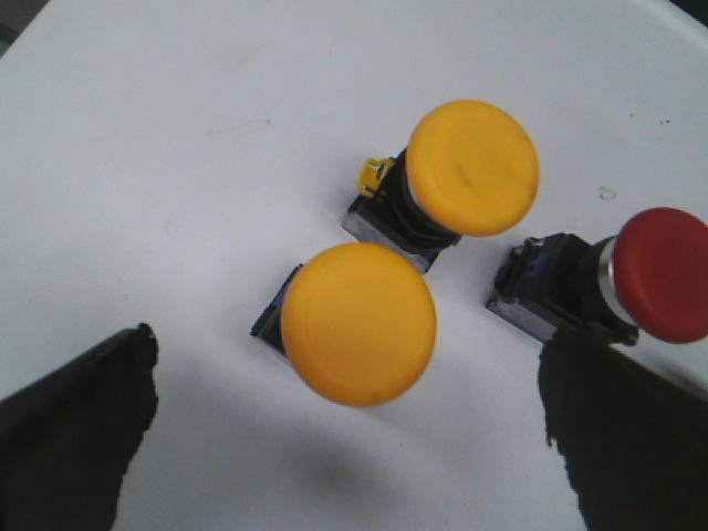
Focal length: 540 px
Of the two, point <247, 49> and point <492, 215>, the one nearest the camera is point <492, 215>.
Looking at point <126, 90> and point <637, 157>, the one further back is point <637, 157>.
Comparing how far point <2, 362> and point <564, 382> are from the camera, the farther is point <2, 362>.
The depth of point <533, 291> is 19cm.
